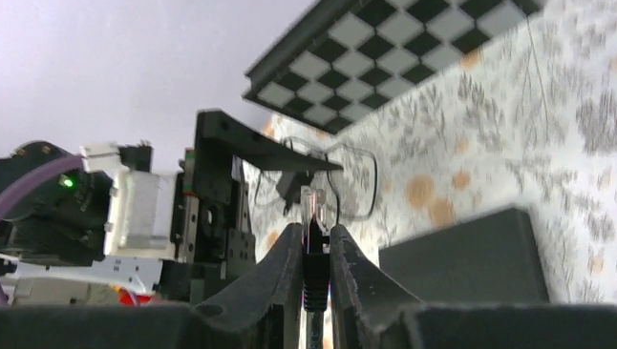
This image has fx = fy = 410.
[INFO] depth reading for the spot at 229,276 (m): 0.32
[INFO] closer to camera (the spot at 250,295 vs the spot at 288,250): spot at 250,295
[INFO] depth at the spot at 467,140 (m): 0.42
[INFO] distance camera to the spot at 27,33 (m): 0.67
